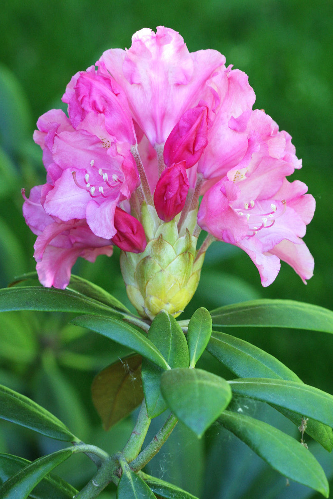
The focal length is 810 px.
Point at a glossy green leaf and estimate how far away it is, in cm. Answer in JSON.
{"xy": [81, 289], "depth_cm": 31.5}
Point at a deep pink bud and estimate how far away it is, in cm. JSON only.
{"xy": [188, 137], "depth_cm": 27.4}
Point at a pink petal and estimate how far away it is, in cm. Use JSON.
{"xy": [160, 78], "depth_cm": 28.5}
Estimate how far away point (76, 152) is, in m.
0.286
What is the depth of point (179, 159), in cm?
27.9
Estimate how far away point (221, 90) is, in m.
0.281
